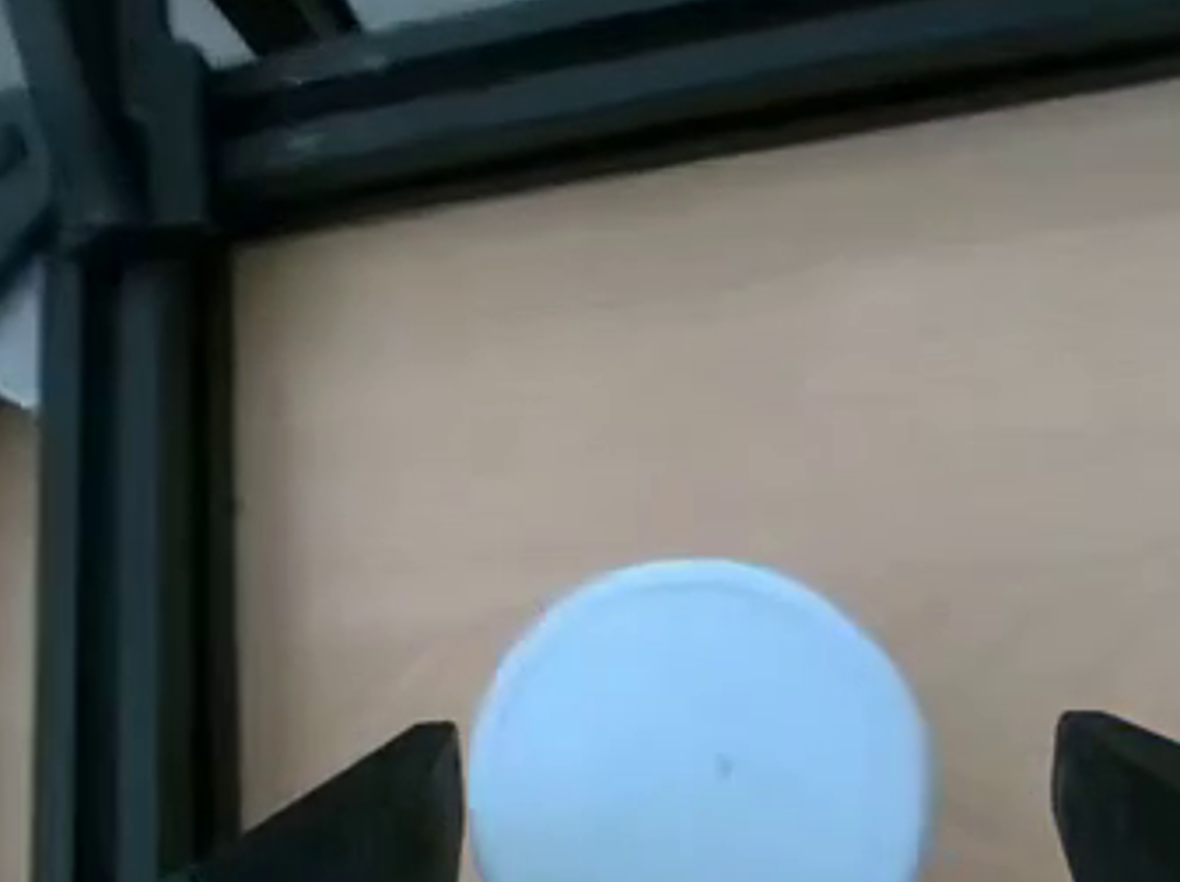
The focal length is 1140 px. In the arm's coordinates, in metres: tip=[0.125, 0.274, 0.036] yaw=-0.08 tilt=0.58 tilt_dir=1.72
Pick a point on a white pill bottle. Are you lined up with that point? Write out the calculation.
White pill bottle: at (702, 789)
Going straight down, the gripper lands at: (751, 752)
Offset right in the image ≈ -0.003 m
Offset up in the image ≈ -0.003 m
Image right, in the arm's axes = (cos(yaw), sin(yaw)) = (cos(-0.08), sin(-0.08)) = (0.997, -0.080)
Image up, in the arm's axes = (-sin(yaw), cos(yaw)) = (0.080, 0.997)
Move = offset right × image right + offset up × image up = -0.003 × (0.997, -0.080) + (-0.003) × (0.080, 0.997) = (-0.003, -0.003) m
New position = tip + move = (0.125, 0.274) + (-0.003, -0.003) = (0.122, 0.271) m
Distance to move = √((-0.003)² + (-0.003)²) = 0.004 m
Lined up (within 0.02 m)? 0.004 < 0.02, so yes
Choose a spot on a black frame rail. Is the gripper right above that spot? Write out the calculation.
Black frame rail: at (113, 614)
Going straight down, the gripper lands at: (751, 752)
Offset right in the image ≈ -0.093 m
Offset up in the image ≈ 0.023 m
Image right, in the arm's axes = (cos(yaw), sin(yaw)) = (cos(-0.08), sin(-0.08)) = (0.997, -0.080)
Image up, in the arm's axes = (-sin(yaw), cos(yaw)) = (0.080, 0.997)
Move = offset right × image right + offset up × image up = -0.093 × (0.997, -0.080) + 0.023 × (0.080, 0.997) = (-0.091, 0.030) m
New position = tip + move = (0.125, 0.274) + (-0.091, 0.030) = (0.034, 0.304) m
Distance to move = √((-0.091)² + 0.030²) = 0.096 m
Lined up (within 0.02 m)? 0.096 ≥ 0.02, so no
